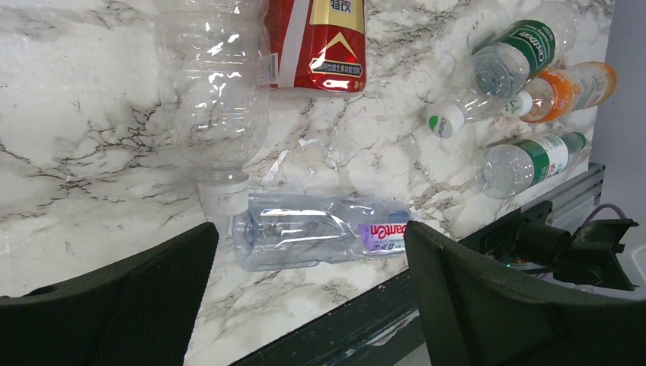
Which of these two is closer to the gripper's fingertips: the unlabelled bottle near (213, 99) or the red-label bottle near (317, 38)?
1. the red-label bottle 2. the unlabelled bottle
1. the red-label bottle
State whether the purple-label bottle near (320, 232) lies to the right or left of the unlabelled bottle near (213, 99) as seen in the image.
1. left 2. right
2. right
In image coordinates, must the purple-label bottle near (320, 232) move up or down to reach the unlabelled bottle near (213, 99)?
1. up 2. down
1. up
